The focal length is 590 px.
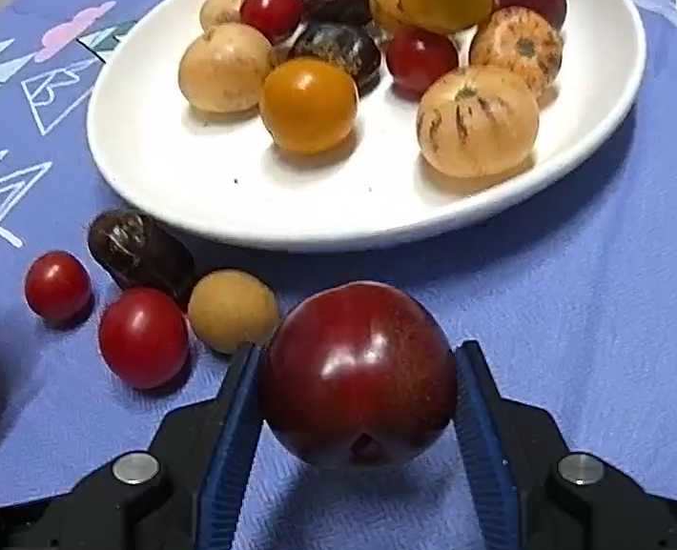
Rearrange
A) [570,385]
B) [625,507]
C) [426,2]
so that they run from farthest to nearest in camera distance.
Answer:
1. [426,2]
2. [570,385]
3. [625,507]

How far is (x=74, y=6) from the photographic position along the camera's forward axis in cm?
44.2

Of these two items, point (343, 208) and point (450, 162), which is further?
point (343, 208)

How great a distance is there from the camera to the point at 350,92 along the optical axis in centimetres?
21.4

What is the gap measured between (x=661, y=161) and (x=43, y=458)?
25.6cm

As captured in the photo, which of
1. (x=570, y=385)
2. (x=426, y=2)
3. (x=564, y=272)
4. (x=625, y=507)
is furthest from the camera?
(x=426, y=2)

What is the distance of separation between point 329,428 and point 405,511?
2.38 inches

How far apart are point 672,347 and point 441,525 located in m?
0.088

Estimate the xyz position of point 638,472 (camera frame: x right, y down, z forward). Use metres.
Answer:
(0.081, 0.056, 0.140)

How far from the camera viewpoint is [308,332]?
112 millimetres

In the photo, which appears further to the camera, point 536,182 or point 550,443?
point 536,182

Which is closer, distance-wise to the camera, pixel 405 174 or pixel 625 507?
pixel 625 507

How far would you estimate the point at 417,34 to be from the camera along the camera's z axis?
228 millimetres

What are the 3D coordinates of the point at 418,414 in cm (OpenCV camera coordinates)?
(1.5, 2.6, 10.7)

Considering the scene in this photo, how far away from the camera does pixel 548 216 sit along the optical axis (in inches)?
7.89

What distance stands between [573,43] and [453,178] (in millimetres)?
103

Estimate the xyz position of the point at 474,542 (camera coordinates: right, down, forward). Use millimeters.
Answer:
(35, 71, 140)

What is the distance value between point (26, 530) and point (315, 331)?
0.064m

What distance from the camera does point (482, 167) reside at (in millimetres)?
188

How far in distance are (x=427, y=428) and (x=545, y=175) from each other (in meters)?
0.096

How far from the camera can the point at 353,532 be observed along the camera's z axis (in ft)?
0.489

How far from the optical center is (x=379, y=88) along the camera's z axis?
25.6 cm

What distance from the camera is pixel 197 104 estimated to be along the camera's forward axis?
0.256 metres
